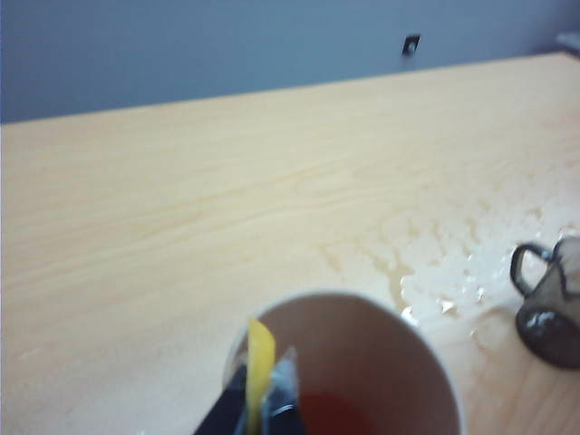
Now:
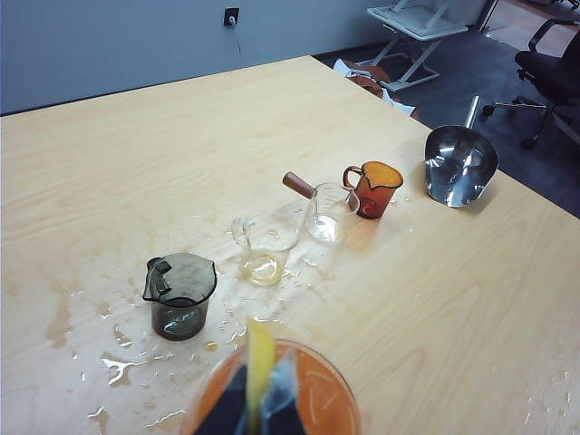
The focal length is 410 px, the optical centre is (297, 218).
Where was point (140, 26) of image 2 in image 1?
[325, 54]
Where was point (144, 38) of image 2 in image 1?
[327, 65]
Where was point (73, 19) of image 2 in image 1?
[271, 46]
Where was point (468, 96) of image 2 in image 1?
out of view
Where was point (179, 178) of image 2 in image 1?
[475, 164]
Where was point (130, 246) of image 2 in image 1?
[450, 232]
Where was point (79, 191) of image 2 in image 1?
[370, 166]
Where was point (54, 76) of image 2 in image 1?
hidden
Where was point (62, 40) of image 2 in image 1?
[259, 65]
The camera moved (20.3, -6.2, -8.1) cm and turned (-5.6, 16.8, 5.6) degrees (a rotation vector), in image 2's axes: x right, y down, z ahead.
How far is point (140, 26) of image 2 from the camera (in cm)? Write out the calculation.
Match in image 1: (325, 54)
Lens distortion: small
Without the rotation = (325, 54) rotated by (5.6, -16.8, -5.6) degrees = (182, 3)
Shift in x = 182 - 140 = 42 px
Pixels from centre = 182 - 297 = -115 px
Depth = (focal length * move right - pixels from centre * move ahead) / shift = (410 * 20.3 - (-115) * (-8.1)) / 42 = (8323 - 931.5) / 42 = 7391.5 / 42 = 176.0 cm
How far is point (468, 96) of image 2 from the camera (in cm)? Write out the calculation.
Match in image 1: out of view, so can't triangulate
Estimated depth: about 310.5 cm
